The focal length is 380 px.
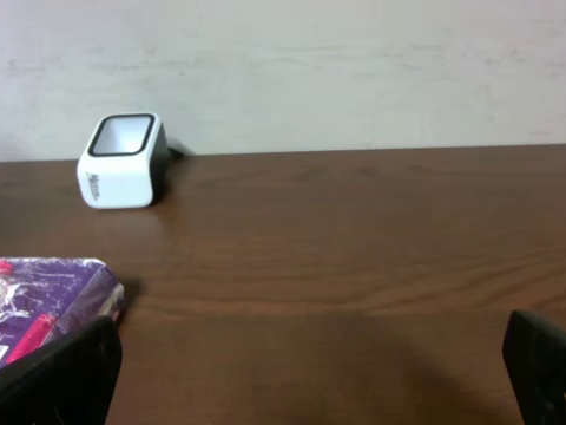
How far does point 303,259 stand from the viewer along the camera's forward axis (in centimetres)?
38.4

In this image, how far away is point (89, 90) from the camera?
1.918 feet

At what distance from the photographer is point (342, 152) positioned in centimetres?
60.4

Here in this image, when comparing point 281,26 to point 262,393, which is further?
point 281,26

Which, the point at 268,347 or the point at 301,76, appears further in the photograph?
the point at 301,76

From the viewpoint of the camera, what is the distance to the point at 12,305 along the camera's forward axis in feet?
0.874

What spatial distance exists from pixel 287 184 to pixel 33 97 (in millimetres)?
411

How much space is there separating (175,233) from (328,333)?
0.223 m

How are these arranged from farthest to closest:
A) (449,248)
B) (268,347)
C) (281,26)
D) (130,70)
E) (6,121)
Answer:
(6,121) > (130,70) > (281,26) > (449,248) > (268,347)

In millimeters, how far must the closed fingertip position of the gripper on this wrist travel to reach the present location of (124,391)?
233

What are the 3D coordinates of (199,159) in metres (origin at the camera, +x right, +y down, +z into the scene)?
(-0.131, -0.084, 0.618)

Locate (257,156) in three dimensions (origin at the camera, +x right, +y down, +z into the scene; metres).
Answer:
(-0.039, -0.089, 0.612)

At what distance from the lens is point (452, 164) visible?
54.1cm

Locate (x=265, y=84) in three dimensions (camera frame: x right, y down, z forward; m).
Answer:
(-0.025, -0.189, 0.566)

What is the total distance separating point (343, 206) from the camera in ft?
1.527

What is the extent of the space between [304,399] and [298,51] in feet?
1.487

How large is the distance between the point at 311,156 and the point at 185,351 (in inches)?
14.81

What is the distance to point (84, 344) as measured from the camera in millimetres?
83

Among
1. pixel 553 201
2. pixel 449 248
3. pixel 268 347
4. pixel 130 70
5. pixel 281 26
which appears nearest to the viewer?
pixel 268 347

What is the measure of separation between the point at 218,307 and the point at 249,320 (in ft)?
0.109

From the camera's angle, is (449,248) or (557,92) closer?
(449,248)

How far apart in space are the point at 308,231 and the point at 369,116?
0.254m

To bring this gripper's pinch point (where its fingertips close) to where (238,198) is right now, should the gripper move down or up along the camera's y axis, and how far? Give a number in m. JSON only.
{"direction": "up", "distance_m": 0.052}

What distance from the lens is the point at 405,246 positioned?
39.0cm

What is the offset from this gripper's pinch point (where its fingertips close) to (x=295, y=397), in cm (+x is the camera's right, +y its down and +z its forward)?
(0.3, 9.0, 16.4)

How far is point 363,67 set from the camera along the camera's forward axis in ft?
1.791

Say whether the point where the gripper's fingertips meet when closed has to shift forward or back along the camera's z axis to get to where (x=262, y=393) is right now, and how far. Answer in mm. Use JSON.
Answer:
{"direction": "forward", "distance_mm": 169}
